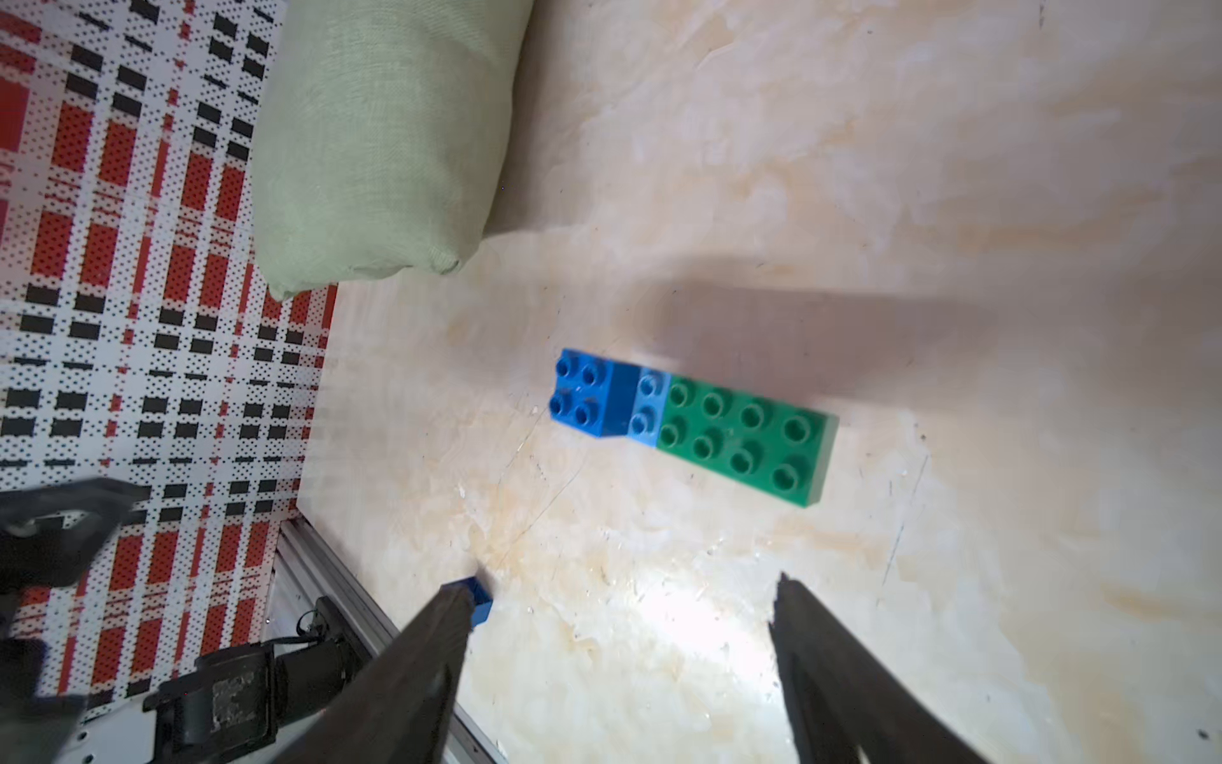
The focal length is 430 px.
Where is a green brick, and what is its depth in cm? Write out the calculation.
Position in the image: (753, 438)
Edges: (662, 418), (826, 463)
Apparent size = sqrt((826 - 662)**2 + (463 - 418)**2) = 170 px
True size ~ 6.5 cm
Distance from the camera = focal length * true size / apparent size = 430 * 6.5 / 170 = 16.4 cm
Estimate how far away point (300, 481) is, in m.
0.699
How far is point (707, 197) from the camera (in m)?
0.275
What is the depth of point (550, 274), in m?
0.360
